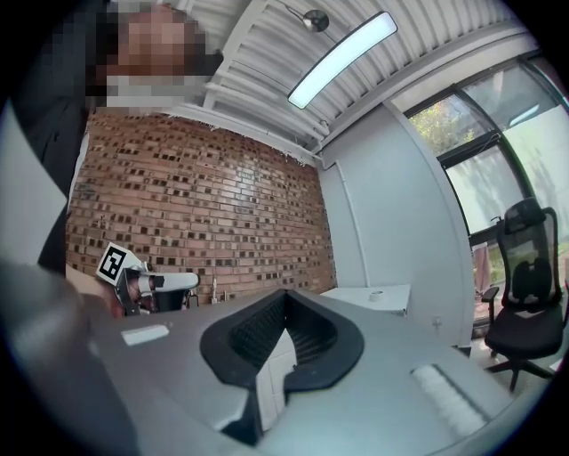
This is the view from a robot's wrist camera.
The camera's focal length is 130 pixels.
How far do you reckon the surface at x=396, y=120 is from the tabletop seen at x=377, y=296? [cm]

~177.1 centimeters.

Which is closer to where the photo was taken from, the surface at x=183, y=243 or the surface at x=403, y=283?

The surface at x=183, y=243.

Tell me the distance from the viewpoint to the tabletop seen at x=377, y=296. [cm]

~75.8 centimeters.

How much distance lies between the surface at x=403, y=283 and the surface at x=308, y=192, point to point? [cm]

~142.8 centimeters.

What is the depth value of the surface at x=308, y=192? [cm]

~167.0 centimeters.

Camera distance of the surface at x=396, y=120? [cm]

~101.7 centimeters.

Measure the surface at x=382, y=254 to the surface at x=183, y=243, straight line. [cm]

~167.5 centimeters.

